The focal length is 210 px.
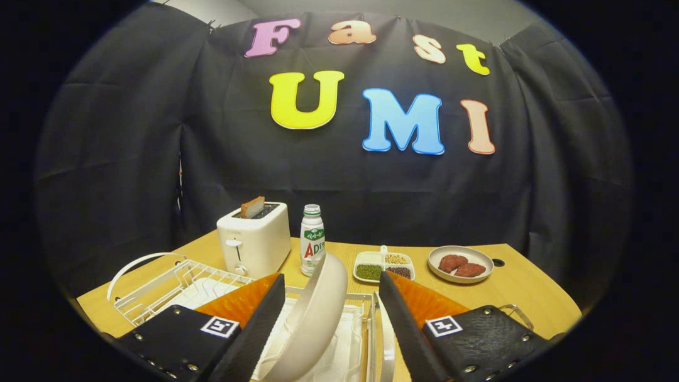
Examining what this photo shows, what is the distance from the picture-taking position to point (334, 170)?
79.8cm

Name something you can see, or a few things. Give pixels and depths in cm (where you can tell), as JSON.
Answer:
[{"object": "dish rack", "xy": [362, 363]}, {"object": "plate", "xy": [308, 322]}, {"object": "toaster", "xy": [254, 240], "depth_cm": 37.6}, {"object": "matt wooden table", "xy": [520, 288]}]

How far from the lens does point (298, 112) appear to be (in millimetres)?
777

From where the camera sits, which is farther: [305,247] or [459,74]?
[459,74]

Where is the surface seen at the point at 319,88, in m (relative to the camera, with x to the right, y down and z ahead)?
(-0.081, -0.496, 0.763)

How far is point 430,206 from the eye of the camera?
2.570ft

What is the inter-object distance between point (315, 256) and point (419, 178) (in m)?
0.559

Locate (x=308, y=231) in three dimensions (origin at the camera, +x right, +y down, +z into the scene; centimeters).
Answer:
(-6.4, 9.5, 41.1)

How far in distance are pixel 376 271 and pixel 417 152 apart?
0.547 m

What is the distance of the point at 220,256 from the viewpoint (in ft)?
1.604

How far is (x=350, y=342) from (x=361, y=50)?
112.9 cm

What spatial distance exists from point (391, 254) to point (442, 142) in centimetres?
55.8

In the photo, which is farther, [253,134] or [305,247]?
[253,134]

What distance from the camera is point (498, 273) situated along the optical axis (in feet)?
1.348

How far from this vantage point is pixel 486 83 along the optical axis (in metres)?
0.697

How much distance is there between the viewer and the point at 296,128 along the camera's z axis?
78.5cm

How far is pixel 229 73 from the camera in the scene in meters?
0.749

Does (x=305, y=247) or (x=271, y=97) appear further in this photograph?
(x=271, y=97)
